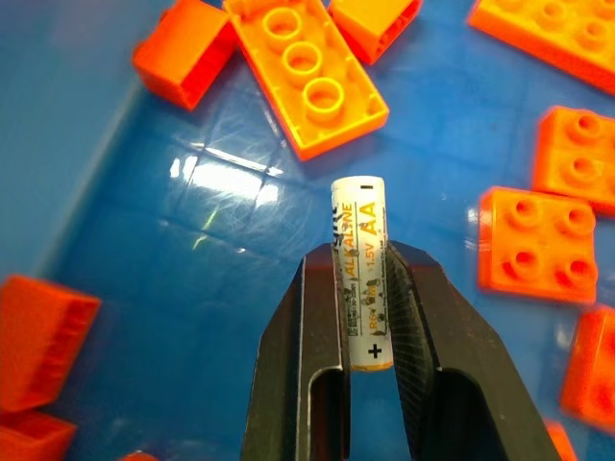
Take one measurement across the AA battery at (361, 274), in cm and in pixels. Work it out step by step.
True span ≈ 4.9 cm
Edges: (357, 176), (365, 369)
Span in the image = sqrt((365 - 357)^2 + (369 - 176)^2) = 193 px
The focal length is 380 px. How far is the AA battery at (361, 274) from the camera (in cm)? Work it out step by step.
Depth = focal length * true span / span in the image = 380 * 4.9 / 193 = 9.6 cm
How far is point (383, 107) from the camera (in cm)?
12.1
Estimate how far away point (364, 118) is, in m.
0.12
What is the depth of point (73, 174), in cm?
12.1
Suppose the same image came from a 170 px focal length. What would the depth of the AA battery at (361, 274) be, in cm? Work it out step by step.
Depth = focal length * true span / span in the image = 170 * 4.9 / 193 = 4.3 cm
